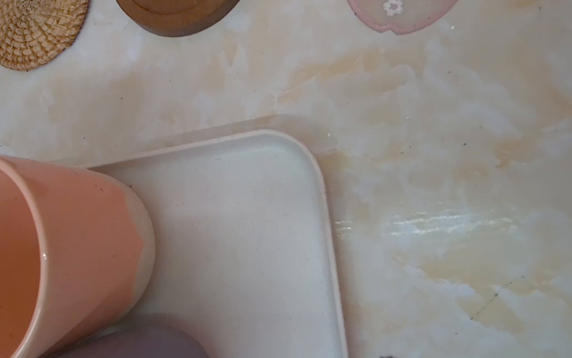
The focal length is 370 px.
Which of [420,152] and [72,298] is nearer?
[72,298]

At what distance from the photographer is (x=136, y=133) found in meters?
0.240

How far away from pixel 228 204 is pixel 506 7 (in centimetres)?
17.5

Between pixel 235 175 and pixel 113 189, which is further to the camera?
pixel 235 175

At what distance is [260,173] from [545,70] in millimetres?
150

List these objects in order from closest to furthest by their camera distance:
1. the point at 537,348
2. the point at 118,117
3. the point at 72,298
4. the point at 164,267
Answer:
the point at 72,298 < the point at 537,348 < the point at 164,267 < the point at 118,117

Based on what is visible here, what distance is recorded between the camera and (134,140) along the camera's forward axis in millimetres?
240

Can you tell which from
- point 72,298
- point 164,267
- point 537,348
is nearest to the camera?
point 72,298

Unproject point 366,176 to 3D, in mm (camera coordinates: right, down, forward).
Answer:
(42, -2, 210)

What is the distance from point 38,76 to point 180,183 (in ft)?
0.478

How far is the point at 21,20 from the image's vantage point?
262mm

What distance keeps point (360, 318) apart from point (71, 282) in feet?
0.466

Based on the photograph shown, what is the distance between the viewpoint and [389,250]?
8.02 inches

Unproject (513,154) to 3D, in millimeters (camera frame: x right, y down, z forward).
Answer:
(110, -11, 199)

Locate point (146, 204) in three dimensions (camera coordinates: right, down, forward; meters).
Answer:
(-0.090, 0.015, 0.229)

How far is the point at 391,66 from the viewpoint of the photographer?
0.701ft

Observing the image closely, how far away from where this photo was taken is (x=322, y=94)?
21.9cm

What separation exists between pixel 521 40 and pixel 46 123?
29.8cm

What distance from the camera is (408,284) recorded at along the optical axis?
7.90 inches

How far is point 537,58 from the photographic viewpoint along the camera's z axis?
0.660 feet

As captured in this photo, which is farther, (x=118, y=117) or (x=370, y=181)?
(x=118, y=117)

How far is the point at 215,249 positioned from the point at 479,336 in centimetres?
13.9

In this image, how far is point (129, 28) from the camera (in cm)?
24.8
